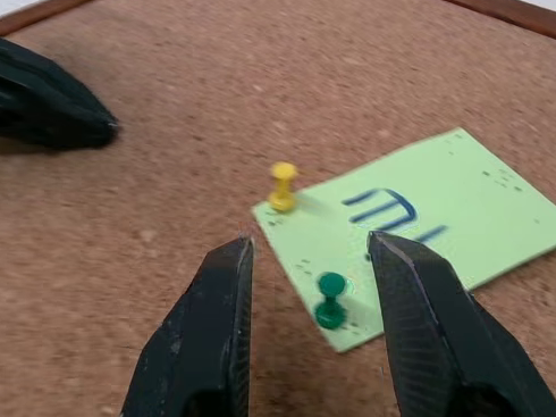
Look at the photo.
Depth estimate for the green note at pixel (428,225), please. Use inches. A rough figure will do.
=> 5 inches from the camera.
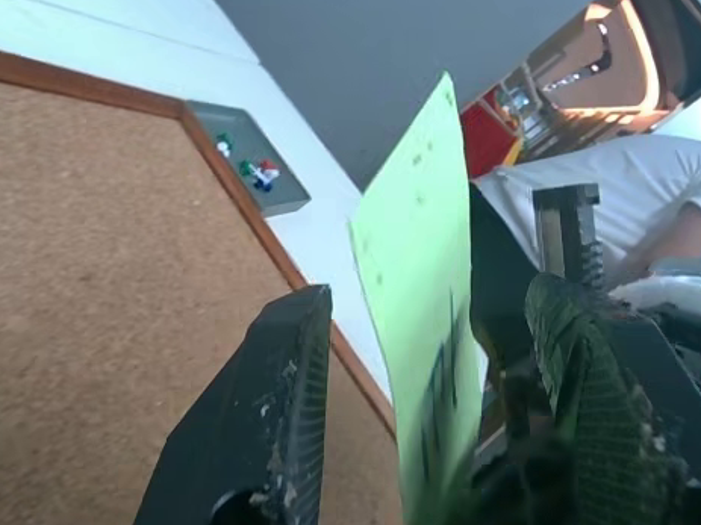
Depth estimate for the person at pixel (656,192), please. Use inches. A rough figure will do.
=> 37 inches from the camera.
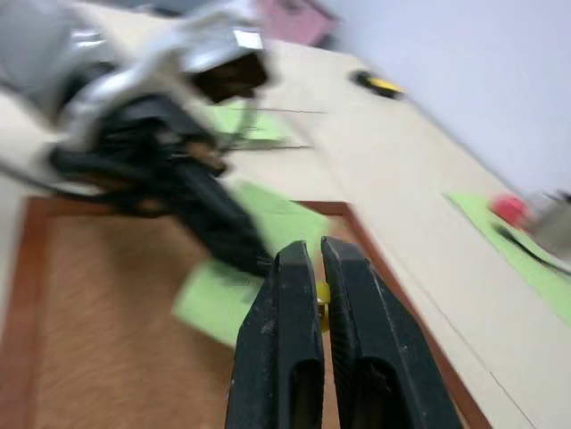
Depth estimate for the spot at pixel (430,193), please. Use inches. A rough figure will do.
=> 20 inches from the camera.
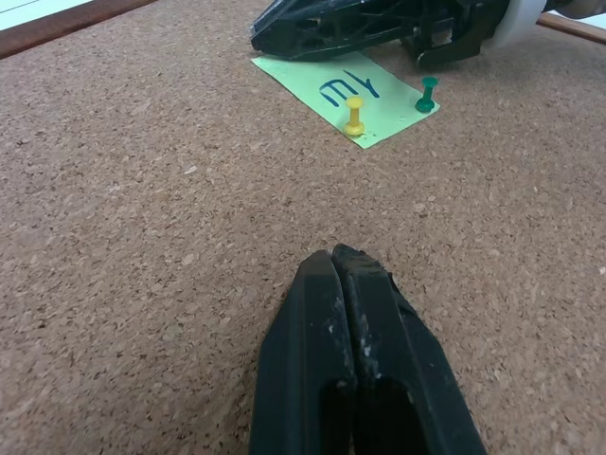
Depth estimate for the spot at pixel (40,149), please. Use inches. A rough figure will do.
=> 5 inches from the camera.
